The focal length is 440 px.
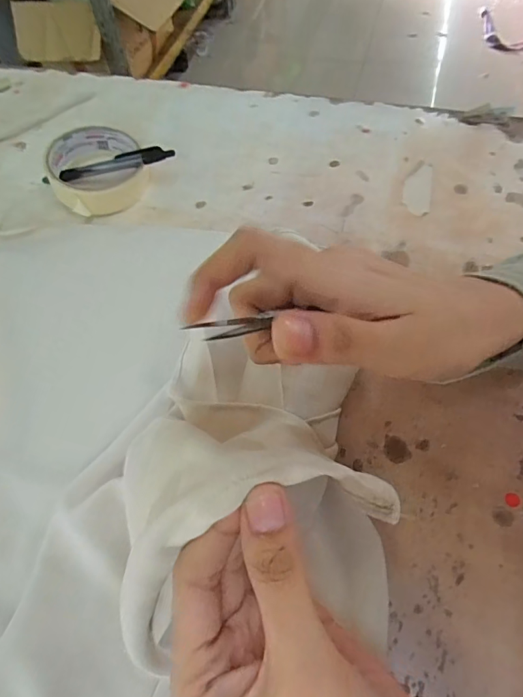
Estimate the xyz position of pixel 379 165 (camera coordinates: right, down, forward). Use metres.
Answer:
(0.105, -0.164, 0.390)

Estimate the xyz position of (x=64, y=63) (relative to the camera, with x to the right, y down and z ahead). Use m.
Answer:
(-0.609, -0.881, 1.344)

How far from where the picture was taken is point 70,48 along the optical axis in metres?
1.32

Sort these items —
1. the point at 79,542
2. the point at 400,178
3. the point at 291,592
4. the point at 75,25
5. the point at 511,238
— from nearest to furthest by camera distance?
the point at 291,592
the point at 79,542
the point at 511,238
the point at 400,178
the point at 75,25

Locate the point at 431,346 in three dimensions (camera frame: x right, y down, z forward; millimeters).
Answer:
(65, -1, 165)

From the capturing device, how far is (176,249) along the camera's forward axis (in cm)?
35.5

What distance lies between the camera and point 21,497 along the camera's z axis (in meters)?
0.27

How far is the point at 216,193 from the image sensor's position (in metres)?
0.39

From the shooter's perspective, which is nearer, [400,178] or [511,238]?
[511,238]

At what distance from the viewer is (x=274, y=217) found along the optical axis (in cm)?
37.0

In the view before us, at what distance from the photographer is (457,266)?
334 mm

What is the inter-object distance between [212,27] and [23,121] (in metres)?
1.95

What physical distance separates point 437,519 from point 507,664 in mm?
72

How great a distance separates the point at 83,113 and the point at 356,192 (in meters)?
0.30

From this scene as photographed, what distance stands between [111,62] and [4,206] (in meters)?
1.25

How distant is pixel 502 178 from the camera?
0.37 meters

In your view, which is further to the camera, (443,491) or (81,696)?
(443,491)

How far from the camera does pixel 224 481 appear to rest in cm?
14.6

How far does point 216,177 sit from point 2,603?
0.35 metres

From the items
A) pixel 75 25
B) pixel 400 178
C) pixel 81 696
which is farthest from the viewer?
pixel 75 25

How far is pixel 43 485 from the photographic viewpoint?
0.27 metres

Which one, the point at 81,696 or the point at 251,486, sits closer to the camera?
the point at 251,486
